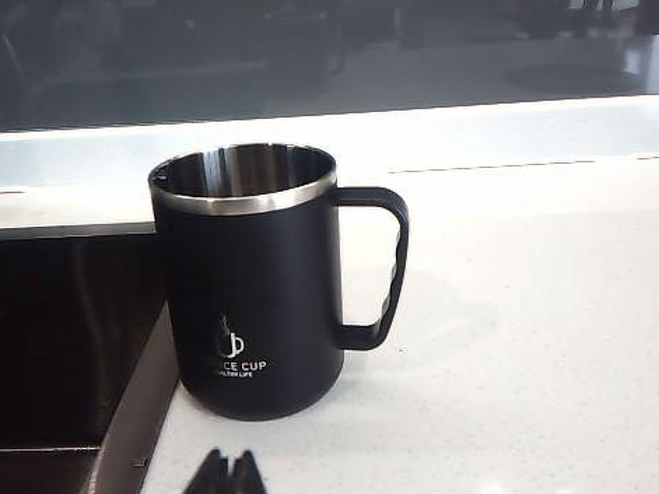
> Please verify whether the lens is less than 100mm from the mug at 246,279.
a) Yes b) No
b) No
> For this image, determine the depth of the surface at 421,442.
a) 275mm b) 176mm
a) 275mm
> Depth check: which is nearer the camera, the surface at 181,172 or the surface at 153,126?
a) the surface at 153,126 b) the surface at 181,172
b) the surface at 181,172
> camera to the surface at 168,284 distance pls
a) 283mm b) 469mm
a) 283mm
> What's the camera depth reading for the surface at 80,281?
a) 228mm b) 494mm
b) 494mm
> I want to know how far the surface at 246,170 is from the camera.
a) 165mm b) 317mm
b) 317mm
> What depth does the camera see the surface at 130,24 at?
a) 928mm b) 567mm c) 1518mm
b) 567mm
